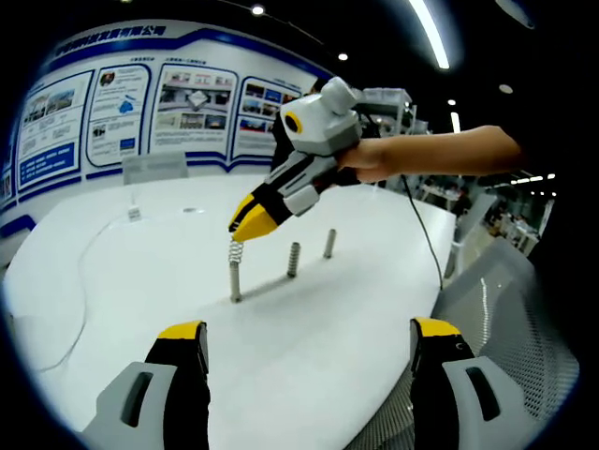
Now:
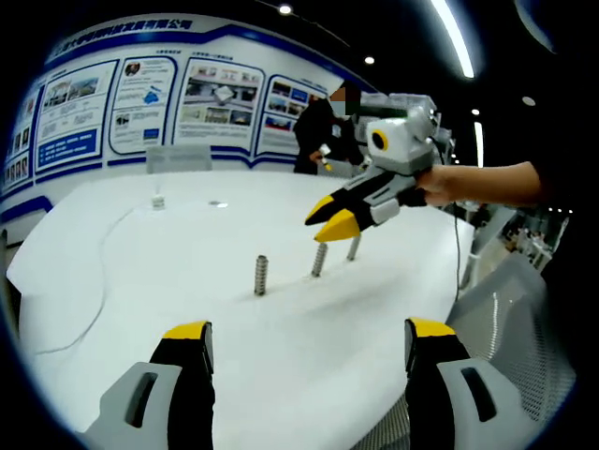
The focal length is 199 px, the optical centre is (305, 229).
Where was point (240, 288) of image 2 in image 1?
[216, 293]
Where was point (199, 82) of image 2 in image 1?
[173, 89]
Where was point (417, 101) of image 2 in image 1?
[392, 95]
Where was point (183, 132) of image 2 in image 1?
[159, 140]
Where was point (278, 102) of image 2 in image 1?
[252, 104]
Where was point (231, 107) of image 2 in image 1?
[205, 111]
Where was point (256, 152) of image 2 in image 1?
[232, 155]
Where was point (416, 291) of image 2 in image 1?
[398, 284]
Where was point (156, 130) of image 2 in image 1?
[132, 140]
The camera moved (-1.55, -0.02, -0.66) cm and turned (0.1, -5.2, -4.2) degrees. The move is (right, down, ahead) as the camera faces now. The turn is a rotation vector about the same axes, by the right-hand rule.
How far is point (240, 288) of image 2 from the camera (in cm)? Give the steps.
Same point in image 1: (216, 293)
Lens distortion: too large to triangulate
Depth by eye ~ 25.7 cm
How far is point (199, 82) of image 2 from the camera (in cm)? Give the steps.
Same point in image 1: (173, 89)
Lens distortion: too large to triangulate
Depth by eye ~ 143.7 cm
